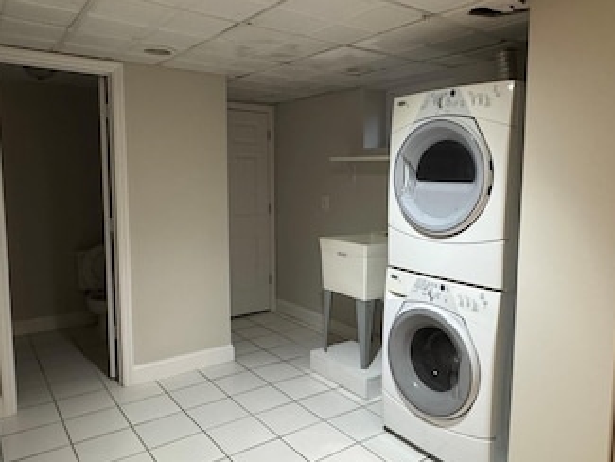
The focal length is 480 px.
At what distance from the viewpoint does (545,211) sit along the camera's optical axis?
1841 mm

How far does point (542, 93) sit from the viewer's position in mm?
1822

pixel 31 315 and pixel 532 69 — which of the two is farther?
pixel 31 315

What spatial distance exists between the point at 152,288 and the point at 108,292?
30 centimetres

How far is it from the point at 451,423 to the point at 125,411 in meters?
1.93

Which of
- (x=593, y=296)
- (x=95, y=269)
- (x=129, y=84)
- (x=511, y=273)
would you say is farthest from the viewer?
(x=95, y=269)

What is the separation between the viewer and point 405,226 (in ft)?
8.25

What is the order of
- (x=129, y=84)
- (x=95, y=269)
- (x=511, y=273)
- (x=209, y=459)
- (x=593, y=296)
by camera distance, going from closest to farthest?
(x=593, y=296) < (x=511, y=273) < (x=209, y=459) < (x=129, y=84) < (x=95, y=269)

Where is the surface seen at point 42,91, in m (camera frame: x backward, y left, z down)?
(-4.43, 2.36, -1.25)

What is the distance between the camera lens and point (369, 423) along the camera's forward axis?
285 centimetres

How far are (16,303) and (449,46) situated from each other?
4.22 m

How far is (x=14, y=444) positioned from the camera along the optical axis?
2.68m

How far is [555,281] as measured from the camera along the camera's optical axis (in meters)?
1.83

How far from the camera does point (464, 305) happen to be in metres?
2.23

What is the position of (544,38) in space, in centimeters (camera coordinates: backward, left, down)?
(-179, -90, -73)

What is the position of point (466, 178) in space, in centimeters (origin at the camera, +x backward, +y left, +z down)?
(-225, -75, -25)

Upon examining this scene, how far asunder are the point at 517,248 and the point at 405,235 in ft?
1.92

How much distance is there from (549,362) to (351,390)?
1614 millimetres

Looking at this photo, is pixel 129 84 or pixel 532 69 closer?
pixel 532 69

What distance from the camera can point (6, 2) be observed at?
206 centimetres

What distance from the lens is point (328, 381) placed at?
341cm

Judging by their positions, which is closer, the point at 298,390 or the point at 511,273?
the point at 511,273

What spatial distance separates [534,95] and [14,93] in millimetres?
4286
